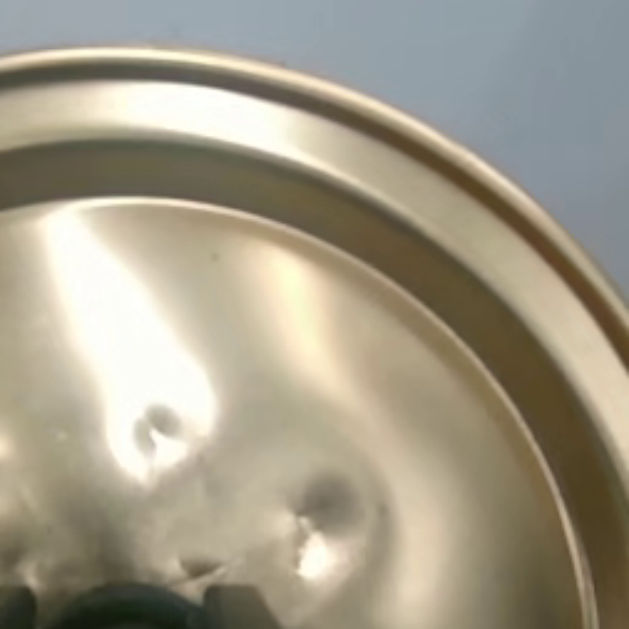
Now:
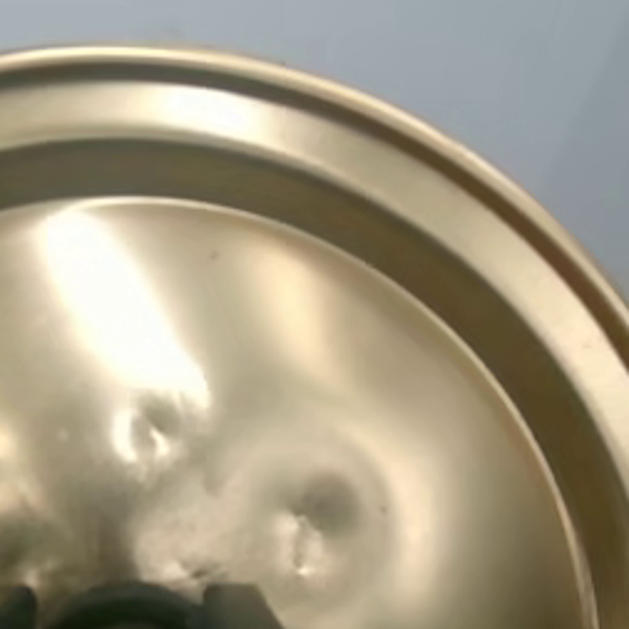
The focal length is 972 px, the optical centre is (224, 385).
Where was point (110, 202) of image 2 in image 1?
moved
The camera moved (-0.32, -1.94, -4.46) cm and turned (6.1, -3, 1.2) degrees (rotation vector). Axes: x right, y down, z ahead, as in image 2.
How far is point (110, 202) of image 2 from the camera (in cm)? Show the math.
Same point in image 1: it moved, so can't triangulate
Depth ≈ 13.8 cm
